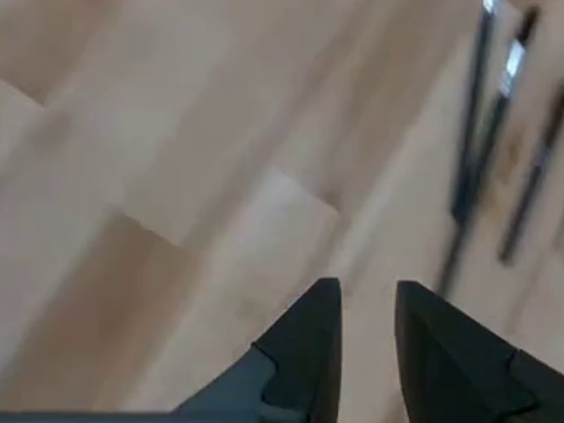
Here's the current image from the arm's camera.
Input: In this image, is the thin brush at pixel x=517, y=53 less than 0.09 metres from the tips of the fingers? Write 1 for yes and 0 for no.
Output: 0
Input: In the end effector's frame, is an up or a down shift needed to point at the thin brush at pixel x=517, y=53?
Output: up
